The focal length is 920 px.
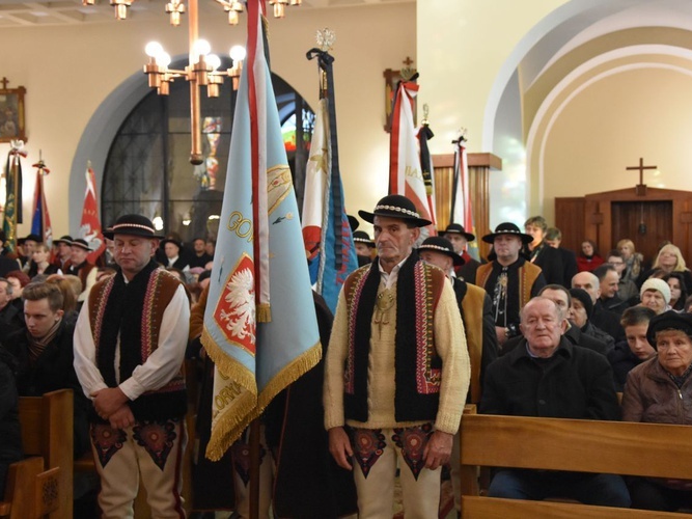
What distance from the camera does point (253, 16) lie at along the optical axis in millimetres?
3686

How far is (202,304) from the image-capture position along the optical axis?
4505mm

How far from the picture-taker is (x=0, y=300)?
6.52 m

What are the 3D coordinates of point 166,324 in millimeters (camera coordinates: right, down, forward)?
(-793, 287, 4058)

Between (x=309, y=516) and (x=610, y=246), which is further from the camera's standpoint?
(x=610, y=246)

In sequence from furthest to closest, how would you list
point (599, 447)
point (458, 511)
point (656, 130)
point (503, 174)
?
point (656, 130) > point (503, 174) > point (458, 511) > point (599, 447)

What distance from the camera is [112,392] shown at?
3939 millimetres

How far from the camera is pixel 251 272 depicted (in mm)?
3625

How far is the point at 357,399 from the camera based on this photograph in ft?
11.8

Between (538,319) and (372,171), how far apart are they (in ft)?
29.1

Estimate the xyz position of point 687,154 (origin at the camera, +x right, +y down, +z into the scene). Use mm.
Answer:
(5779, -1783, 15698)

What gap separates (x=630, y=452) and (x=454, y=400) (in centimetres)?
65

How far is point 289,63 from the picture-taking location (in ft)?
43.0

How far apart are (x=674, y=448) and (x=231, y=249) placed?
180 cm

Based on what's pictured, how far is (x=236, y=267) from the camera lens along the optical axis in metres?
3.60

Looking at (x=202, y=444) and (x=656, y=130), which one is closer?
(x=202, y=444)

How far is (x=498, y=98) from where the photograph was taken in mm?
9551

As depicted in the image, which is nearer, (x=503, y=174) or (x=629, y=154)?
(x=503, y=174)

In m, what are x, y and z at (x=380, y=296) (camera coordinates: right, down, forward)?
(0.14, 0.15, 3.69)

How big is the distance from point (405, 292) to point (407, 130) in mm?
3163

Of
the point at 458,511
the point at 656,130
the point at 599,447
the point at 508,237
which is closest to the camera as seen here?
the point at 599,447

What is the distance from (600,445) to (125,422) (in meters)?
1.98

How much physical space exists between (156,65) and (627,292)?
495 centimetres
